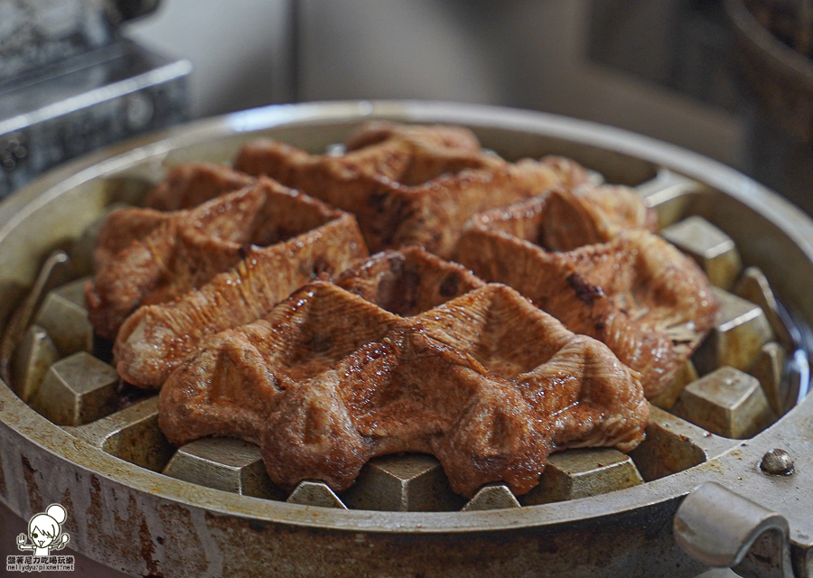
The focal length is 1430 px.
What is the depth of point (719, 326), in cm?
36.5
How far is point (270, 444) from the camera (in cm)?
30.8
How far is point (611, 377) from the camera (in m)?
0.314
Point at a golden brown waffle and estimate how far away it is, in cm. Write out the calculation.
Location: (405, 387)
Edges: (166, 384), (640, 391)
Span in the image = √((640 − 166)² + (391 − 384)²) = 474 px
Physical span ≈ 10.5 cm
Depth = focal length × physical span ÷ span in the image = 1430 × 10.5 ÷ 474 = 31.7 cm
